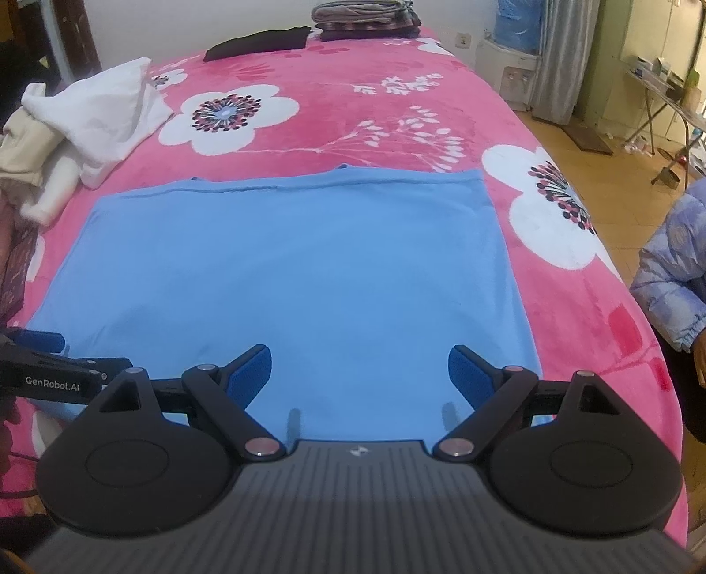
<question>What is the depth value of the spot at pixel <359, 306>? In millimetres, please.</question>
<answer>250</answer>
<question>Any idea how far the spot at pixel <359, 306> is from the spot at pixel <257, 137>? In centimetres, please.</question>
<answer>30</answer>
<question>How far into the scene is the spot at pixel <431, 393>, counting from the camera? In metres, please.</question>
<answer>0.21</answer>
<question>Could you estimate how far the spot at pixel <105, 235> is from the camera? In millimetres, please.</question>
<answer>303</answer>
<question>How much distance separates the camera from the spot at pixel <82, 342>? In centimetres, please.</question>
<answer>23</answer>
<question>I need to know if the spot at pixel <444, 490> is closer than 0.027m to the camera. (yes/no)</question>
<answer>no</answer>
